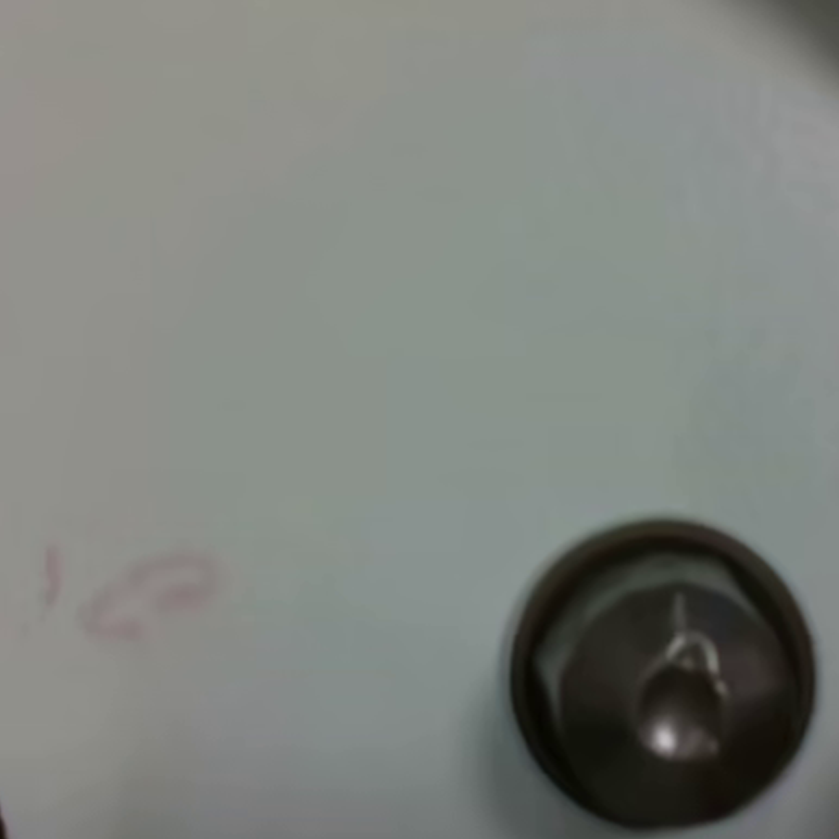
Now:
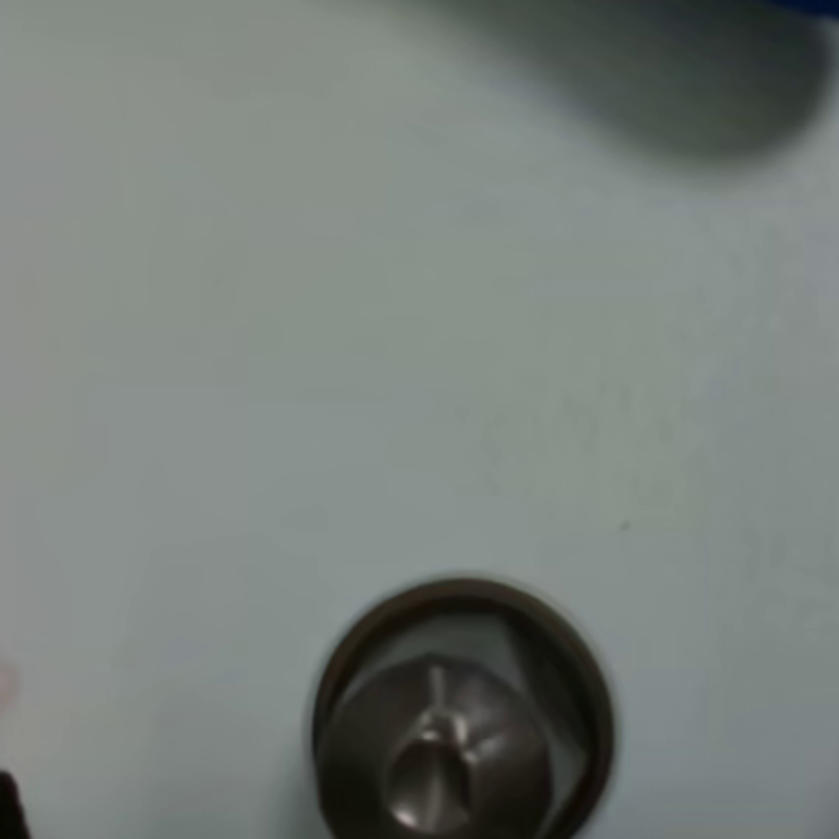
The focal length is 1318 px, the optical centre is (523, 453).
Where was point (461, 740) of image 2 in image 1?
[713, 669]
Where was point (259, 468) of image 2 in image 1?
[475, 392]
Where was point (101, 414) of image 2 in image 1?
[319, 323]
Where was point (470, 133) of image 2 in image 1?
[717, 75]
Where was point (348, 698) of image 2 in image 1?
[592, 619]
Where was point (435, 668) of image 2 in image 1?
[679, 598]
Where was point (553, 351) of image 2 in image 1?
[783, 300]
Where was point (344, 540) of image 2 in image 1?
[555, 471]
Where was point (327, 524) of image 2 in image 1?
[539, 454]
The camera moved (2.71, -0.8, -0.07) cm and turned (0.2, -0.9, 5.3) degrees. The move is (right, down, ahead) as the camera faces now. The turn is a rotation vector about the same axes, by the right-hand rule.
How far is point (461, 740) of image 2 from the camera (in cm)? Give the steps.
Match in image 1: (713, 669)
Lens distortion: small
With the camera's turn undone = (713, 669) rotated by (-0.2, 0.9, -5.3) degrees = (754, 655)
Disparity in x = 754 - 461 = 293 px
Pixels from centre = 754 - 523 = 231 px
Depth = (focal length * move right - pixels from centre * move ahead) / disparity = (1318 * 2.71 - 231 * (-0.07)) / 293 = (3571.78 - (-16.17)) / 293 = 3587.95 / 293 = 12.2 cm
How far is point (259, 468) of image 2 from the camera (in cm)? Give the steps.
Match in image 1: (475, 392)
Lens distortion: small
With the camera's turn undone = (475, 392) rotated by (-0.2, 0.9, -5.3) degrees = (490, 400)
Disparity in x = 490 - 259 = 231 px
Pixels from centre = 490 - 523 = -33 px
Depth = (focal length * move right - pixels from centre * move ahead) / disparity = (1318 * 2.71 - (-33) * (-0.07)) / 231 = (3571.78 - 2.31) / 231 = 3569.47 / 231 = 15.5 cm
